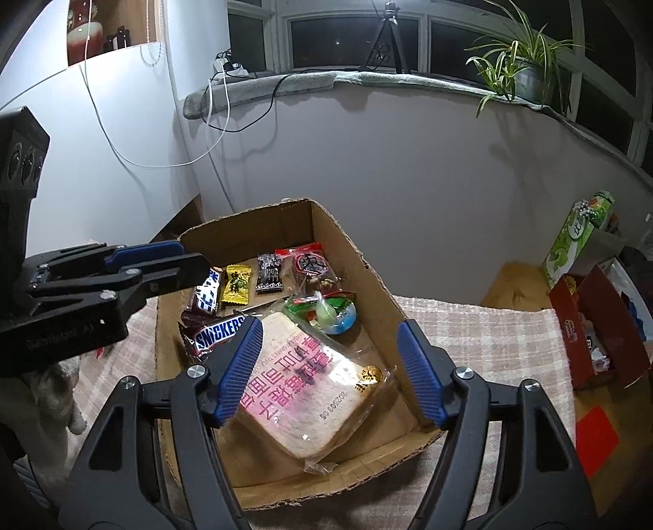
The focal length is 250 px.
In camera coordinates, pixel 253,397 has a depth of 5.6 in.
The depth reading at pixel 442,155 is 18.7 in.
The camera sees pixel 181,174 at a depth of 24.5 in.
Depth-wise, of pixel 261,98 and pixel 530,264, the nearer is pixel 261,98.
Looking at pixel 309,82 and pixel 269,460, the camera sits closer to pixel 269,460.
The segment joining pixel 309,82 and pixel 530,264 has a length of 30.5 in.
